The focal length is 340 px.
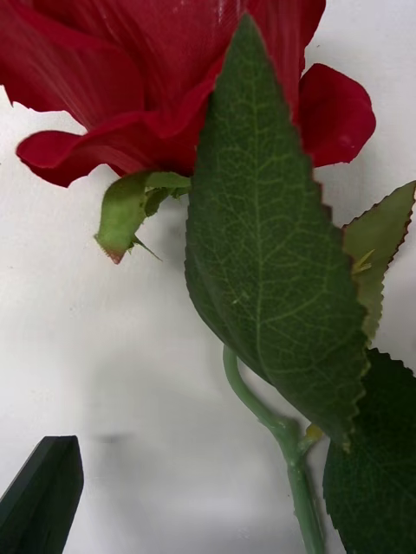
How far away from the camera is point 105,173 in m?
0.121

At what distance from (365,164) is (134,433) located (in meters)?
0.116

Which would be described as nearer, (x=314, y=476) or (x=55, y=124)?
(x=314, y=476)

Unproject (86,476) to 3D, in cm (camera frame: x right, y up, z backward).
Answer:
(-4.1, -6.8, -11.5)

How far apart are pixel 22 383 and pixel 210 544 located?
0.274 ft

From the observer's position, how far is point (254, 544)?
105mm

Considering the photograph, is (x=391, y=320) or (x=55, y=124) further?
(x=55, y=124)

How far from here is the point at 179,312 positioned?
0.371ft

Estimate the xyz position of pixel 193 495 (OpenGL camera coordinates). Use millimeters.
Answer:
(-4, -71, -110)

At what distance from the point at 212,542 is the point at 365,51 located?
0.545ft

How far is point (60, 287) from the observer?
0.122 meters

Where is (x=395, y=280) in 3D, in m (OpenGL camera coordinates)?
(0.059, -0.001, -0.104)

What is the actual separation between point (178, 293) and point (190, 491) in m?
0.065

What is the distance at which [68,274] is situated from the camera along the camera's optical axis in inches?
4.78

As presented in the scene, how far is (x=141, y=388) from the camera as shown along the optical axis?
114mm

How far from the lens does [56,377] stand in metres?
0.120

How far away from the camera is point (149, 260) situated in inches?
4.57

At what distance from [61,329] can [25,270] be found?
2.6 centimetres

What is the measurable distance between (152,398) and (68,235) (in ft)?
0.213

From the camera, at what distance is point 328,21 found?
112mm
